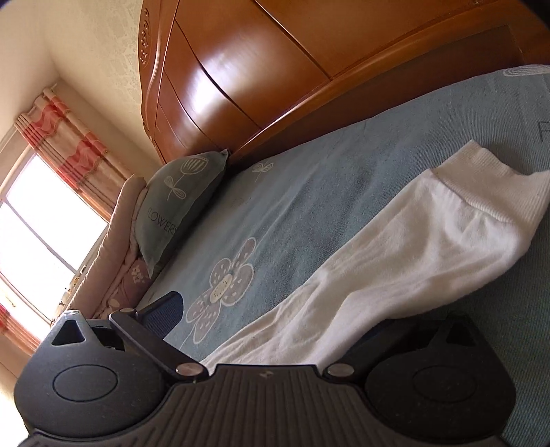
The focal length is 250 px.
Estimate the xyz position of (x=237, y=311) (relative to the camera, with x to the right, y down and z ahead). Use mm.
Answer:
(-30, 78, 258)

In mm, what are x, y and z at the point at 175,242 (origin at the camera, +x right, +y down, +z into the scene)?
(-277, 20, 748)

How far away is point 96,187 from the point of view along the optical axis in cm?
195.2

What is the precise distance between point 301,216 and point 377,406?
0.798ft

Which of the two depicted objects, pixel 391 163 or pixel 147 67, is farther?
pixel 147 67

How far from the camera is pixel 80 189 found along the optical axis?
184.9 cm

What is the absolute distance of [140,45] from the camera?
2.235ft

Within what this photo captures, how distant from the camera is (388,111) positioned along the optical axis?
274mm

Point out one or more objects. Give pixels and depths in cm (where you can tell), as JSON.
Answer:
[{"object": "red patterned curtain", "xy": [69, 144], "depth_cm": 181.3}, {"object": "headboard", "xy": [241, 79], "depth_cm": 44.9}, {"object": "ribbed cuff", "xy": [498, 186]}]

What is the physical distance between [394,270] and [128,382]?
0.440ft

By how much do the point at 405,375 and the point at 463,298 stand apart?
69mm

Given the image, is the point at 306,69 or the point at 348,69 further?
the point at 306,69

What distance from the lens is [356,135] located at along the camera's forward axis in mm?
302

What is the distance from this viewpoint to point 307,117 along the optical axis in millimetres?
409

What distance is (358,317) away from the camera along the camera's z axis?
103 millimetres

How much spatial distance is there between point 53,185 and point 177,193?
89.83 inches

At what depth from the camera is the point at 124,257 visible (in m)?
0.826

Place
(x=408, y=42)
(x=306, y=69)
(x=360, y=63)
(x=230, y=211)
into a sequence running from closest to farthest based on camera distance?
(x=408, y=42), (x=360, y=63), (x=306, y=69), (x=230, y=211)
